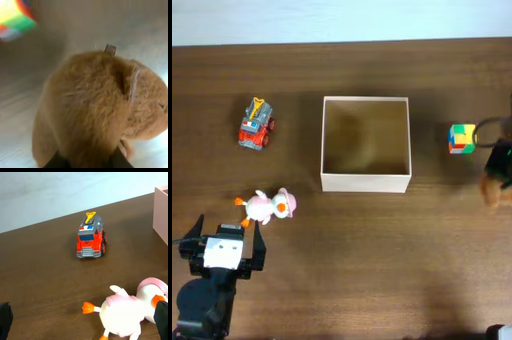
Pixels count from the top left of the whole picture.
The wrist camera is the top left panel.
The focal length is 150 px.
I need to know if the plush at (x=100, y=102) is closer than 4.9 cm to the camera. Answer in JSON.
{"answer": false}

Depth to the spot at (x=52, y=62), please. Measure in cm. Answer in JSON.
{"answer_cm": 22.2}

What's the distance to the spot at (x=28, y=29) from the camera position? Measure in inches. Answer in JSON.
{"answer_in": 8.3}

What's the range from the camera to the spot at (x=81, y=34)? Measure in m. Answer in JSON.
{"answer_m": 0.214}

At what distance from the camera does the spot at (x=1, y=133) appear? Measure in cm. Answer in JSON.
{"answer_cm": 24.6}

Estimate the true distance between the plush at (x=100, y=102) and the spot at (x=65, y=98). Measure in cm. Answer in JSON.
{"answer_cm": 1.8}

